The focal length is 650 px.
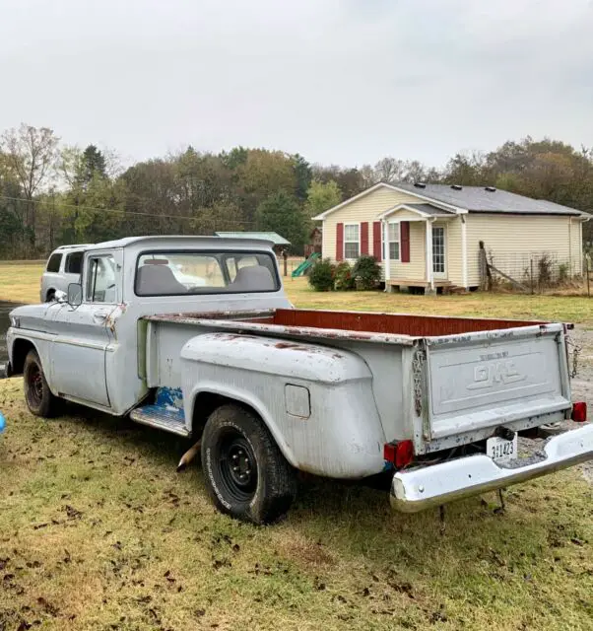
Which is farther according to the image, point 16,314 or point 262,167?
point 262,167

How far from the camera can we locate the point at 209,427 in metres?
4.18

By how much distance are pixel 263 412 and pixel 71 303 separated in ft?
9.35

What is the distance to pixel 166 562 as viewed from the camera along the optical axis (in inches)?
140

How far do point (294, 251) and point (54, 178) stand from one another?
26626 mm

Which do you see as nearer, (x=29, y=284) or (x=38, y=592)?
(x=38, y=592)

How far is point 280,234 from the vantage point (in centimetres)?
6081

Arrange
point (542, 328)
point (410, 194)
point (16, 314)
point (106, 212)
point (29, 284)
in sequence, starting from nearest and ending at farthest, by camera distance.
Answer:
point (542, 328) → point (16, 314) → point (410, 194) → point (29, 284) → point (106, 212)

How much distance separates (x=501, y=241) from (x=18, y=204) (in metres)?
59.2

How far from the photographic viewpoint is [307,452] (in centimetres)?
340

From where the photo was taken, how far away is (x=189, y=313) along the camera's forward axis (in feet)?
17.7

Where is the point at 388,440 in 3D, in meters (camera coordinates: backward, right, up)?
(-3.30, 0.47, -0.64)

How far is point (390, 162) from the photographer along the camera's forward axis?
233 feet

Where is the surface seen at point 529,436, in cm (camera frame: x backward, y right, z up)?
(-407, 147, -76)

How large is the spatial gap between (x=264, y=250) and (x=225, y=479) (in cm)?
266

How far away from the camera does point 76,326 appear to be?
5.65 m

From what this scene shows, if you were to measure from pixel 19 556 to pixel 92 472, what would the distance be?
1.41m

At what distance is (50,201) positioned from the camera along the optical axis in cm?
6744

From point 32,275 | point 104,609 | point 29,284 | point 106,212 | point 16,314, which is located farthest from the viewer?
point 106,212

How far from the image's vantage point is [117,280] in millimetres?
5277

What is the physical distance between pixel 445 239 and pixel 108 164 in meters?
58.7

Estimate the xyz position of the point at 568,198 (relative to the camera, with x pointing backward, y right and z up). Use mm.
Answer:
(-39719, 16737, 7173)

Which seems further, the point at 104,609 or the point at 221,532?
the point at 221,532
